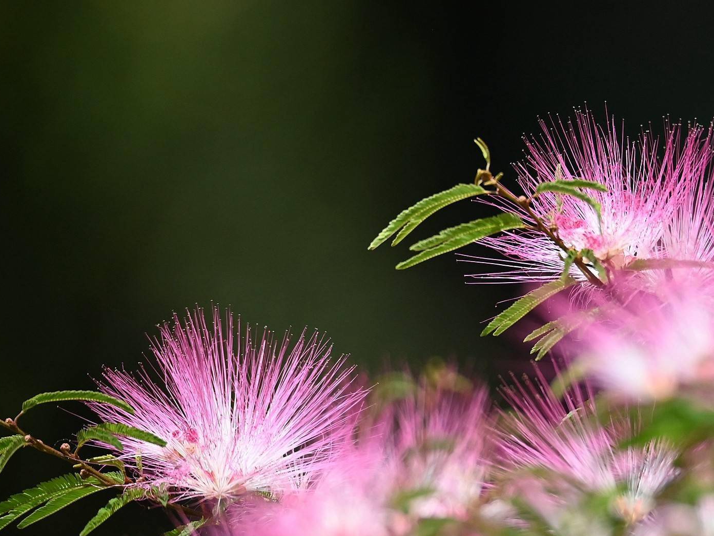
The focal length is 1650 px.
Q1. I want to know how far the pink powderpuff flower at column 233, row 409 is from the green leaflet at column 29, row 503. (Unit: cm) Leave out the unit.
A1. 4.0

Q2. I want to know how far pixel column 194, row 524 is from pixel column 406, row 470. (Unit: cm) Leave out the unit.
A2. 7.6

Q3. I want to know how far pixel column 692, row 240 is from pixel column 702, row 203. (Unit: cm) Leave out the unit.
A3. 0.7

Q4. From where this photo was taken, how far away is the pink powderpuff flower at column 233, row 409? (Unit: cm) Leave out the unit.
A4. 29.6

Q5. How far does the camera sit from pixel column 692, row 240? (Unit: cm) Leave out the unit.
A5. 29.3

Q6. So how far away from us is the green leaflet at column 29, row 503 in this picture? (Unit: cm) Leave out the unit.
A6. 29.2

Q7. Checking: how far is pixel column 702, row 203 from my camera right now? (Unit: cm) Leave out the unit.
A7. 29.4

